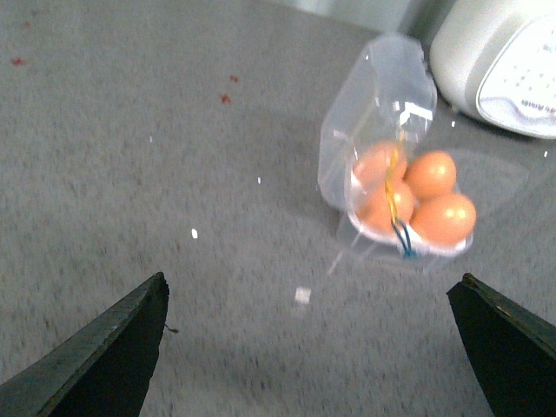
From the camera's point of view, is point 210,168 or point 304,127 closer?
point 210,168

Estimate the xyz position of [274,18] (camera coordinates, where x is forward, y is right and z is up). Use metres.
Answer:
(0.556, -0.005, 0.315)

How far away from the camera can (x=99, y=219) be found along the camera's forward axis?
246 mm

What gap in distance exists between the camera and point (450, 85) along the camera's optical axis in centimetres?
45.3

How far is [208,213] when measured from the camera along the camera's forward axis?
0.270 meters

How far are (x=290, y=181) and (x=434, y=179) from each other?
4.72 inches

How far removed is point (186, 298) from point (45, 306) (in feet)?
0.263

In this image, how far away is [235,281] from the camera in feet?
0.777

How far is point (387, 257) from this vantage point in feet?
0.877

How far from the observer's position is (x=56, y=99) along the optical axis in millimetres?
318

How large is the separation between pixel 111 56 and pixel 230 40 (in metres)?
0.163

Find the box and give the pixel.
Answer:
(382, 157)

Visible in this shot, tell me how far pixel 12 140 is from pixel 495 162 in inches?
19.59

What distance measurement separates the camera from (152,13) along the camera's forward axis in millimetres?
476

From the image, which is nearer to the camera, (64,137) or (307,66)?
(64,137)

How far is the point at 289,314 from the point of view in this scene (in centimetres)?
23.0

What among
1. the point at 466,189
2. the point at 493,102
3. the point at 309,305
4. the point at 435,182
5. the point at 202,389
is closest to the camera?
the point at 202,389

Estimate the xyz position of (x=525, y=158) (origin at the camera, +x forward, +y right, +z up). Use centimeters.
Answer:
(43.7, 31.6, 7.0)
